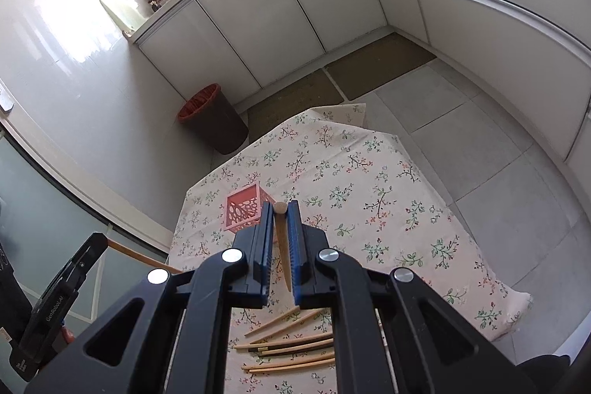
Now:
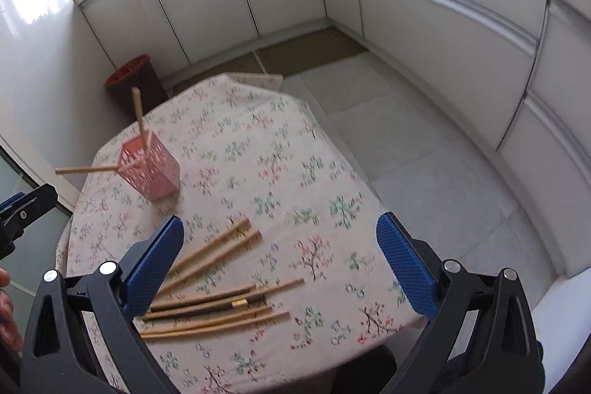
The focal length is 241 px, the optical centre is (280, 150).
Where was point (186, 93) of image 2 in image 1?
[274, 131]
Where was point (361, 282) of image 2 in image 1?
hidden
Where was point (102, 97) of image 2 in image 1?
[177, 131]
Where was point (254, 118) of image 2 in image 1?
[352, 160]
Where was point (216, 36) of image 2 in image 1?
[283, 58]
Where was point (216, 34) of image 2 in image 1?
[283, 55]
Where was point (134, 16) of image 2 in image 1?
[195, 47]
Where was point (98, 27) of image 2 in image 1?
[159, 62]
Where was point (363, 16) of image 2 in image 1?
[427, 24]
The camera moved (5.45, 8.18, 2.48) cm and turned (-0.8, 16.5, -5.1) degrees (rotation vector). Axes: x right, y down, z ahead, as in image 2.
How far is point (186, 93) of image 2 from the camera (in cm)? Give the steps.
Match in image 1: (274, 131)
Lens distortion: too large to triangulate
Depth by eye ≈ 57.8 cm
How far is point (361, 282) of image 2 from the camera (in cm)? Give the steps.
Match in image 1: hidden, so can't triangulate
Depth by eye ≈ 23.2 cm
